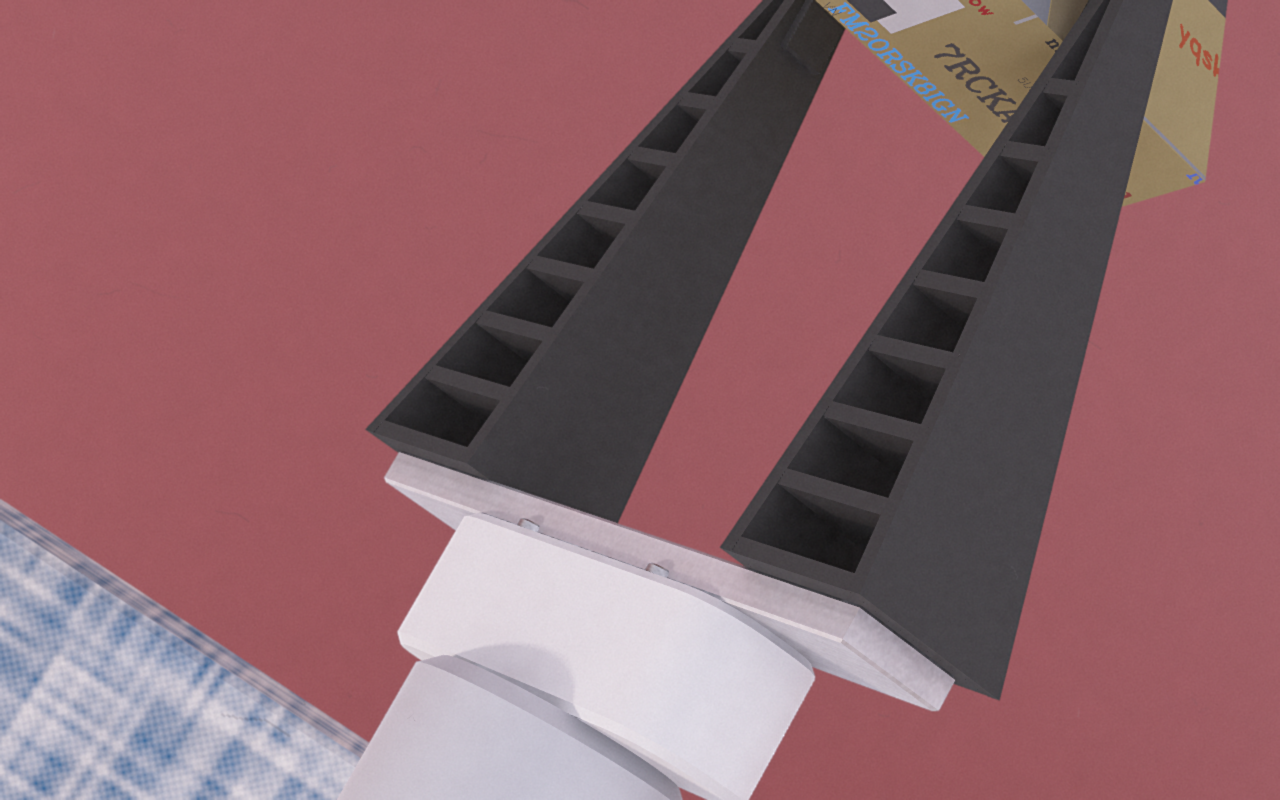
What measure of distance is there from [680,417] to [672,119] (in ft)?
2.65

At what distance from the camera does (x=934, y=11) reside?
1.610 feet

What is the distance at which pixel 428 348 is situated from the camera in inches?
53.21

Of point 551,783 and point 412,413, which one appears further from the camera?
point 412,413

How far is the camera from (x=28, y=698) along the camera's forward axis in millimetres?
679

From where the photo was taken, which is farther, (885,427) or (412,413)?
(412,413)

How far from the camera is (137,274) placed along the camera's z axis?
1351 mm

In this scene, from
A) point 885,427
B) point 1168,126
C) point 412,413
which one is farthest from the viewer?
point 412,413

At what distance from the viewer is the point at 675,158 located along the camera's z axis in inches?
21.02

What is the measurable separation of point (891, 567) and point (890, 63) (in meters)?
0.10

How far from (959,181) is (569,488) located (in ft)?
2.76

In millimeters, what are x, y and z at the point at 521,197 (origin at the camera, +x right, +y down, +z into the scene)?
(-50, -85, 1351)

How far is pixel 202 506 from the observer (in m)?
1.35

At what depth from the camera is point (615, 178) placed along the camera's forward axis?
0.54 m

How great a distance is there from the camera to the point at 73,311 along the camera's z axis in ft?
4.43

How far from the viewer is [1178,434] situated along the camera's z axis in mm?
1352

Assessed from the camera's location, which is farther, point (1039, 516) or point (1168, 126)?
point (1168, 126)

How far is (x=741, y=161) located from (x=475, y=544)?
0.08 metres

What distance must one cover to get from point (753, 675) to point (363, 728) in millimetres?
901

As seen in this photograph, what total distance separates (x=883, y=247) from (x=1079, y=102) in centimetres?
87.5

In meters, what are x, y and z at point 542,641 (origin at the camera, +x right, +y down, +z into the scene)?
(-0.015, 0.036, 0.485)

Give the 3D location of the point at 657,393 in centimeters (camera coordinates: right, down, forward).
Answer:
(0.3, -0.1, 53.8)

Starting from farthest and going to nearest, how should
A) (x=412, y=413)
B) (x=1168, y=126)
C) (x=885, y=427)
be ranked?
(x=412, y=413), (x=1168, y=126), (x=885, y=427)
